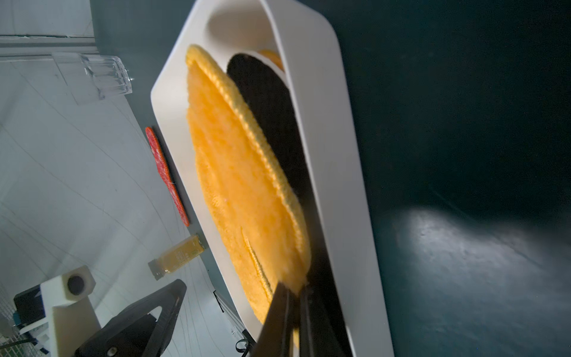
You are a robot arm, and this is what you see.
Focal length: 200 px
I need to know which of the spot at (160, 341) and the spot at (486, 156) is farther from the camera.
Probably the spot at (160, 341).
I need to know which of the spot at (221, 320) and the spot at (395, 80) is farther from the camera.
Probably the spot at (221, 320).
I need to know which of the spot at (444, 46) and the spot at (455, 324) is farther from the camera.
Probably the spot at (455, 324).
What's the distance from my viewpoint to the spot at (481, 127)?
It's roughly 65 millimetres from the lens.
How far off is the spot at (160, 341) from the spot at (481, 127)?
Estimated: 283 millimetres.
